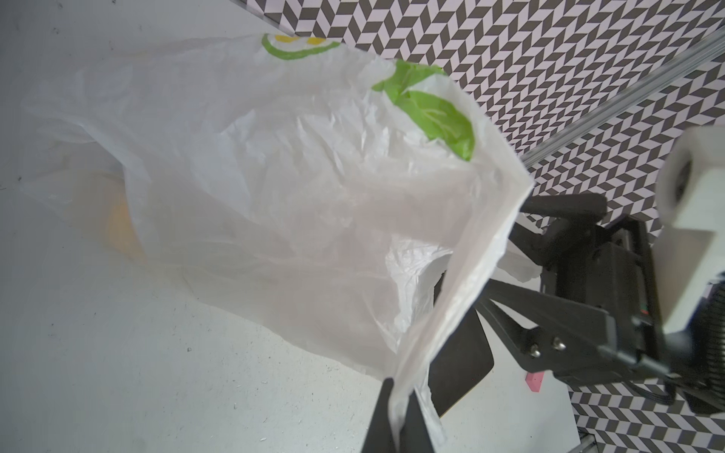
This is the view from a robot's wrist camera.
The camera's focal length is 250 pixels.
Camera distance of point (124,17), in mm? 297
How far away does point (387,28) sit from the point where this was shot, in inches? 18.2
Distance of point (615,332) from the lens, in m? 0.125
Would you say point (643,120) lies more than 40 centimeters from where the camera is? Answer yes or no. Yes
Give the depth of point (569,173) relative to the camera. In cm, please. 74.8
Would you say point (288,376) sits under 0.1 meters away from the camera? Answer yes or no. No
